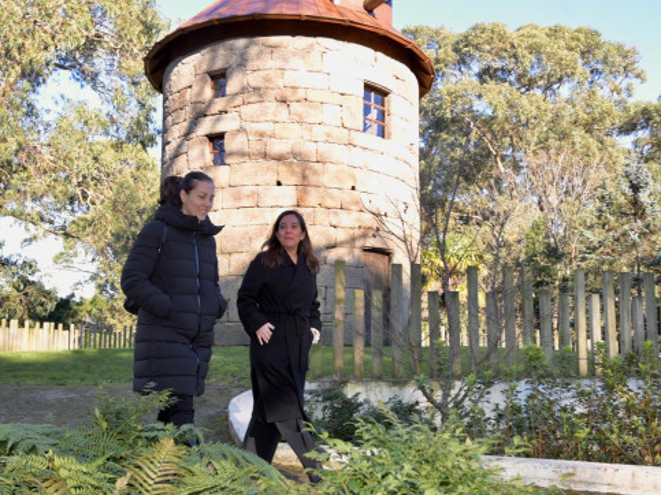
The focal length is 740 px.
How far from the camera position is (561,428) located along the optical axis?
17.5 feet

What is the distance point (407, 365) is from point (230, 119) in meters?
9.04

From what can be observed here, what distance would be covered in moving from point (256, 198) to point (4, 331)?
10.0 metres

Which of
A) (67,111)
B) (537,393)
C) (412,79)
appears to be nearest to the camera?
(537,393)

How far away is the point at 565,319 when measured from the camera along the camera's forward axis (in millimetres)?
7298

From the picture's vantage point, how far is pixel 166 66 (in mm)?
16697

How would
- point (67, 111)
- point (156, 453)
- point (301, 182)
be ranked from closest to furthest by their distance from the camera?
point (156, 453), point (301, 182), point (67, 111)

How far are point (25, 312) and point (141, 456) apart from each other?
22839 millimetres

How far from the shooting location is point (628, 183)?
20196 millimetres

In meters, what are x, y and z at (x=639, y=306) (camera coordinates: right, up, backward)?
(3.28, -0.63, -7.79)

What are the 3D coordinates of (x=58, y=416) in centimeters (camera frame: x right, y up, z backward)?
(-255, -158, -704)

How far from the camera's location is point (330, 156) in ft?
47.7

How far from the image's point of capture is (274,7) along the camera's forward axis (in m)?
14.7

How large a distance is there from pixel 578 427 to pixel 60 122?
19.3 m

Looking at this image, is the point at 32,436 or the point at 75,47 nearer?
the point at 32,436

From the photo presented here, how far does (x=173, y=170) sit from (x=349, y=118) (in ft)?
12.5

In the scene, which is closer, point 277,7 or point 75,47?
point 277,7

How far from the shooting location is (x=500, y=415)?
5.59 metres

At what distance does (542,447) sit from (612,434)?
52 cm

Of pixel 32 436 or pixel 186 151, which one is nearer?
pixel 32 436

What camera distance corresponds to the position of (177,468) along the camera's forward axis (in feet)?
8.61

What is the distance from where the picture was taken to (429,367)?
6.57m

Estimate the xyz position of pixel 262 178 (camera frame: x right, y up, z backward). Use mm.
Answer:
(-1312, 1331, -14387)
